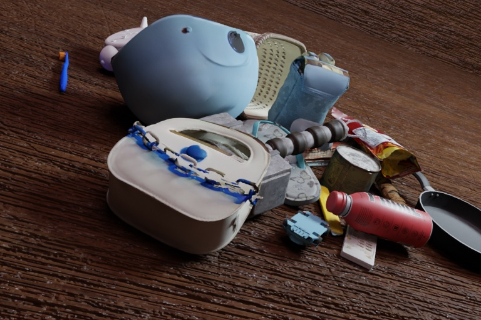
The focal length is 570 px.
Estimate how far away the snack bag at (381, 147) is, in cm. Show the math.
Opposite edges: (331, 109), (412, 173)
Real size parallel to the image plane ≈ 21.2 cm
Apparent size = √((412 - 331)² + (173 - 109)²) = 103 px
Distance from the camera = focal length × real size / apparent size = 570 × 21.2 / 103 = 117.3 cm
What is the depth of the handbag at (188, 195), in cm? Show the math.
Opposite edges: (106, 161), (269, 161)
Real size parallel to the image plane ≈ 21.3 cm
Apparent size = 269 - 106 = 163 px
Distance from the camera = focal length × real size / apparent size = 570 × 21.3 / 163 = 74.5 cm
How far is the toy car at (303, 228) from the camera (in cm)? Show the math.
Opposite edges: (284, 227), (329, 227)
Real size parallel to the image plane ≈ 6.7 cm
Apparent size = 329 - 284 = 45 px
Distance from the camera = focal length × real size / apparent size = 570 × 6.7 / 45 = 84.9 cm
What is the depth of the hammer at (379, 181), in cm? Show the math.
Opposite edges: (343, 142), (403, 204)
Real size parallel to the image plane ≈ 17.7 cm
Apparent size = √((403 - 343)² + (204 - 142)²) = 86 px
Distance from the camera = focal length × real size / apparent size = 570 × 17.7 / 86 = 117.3 cm
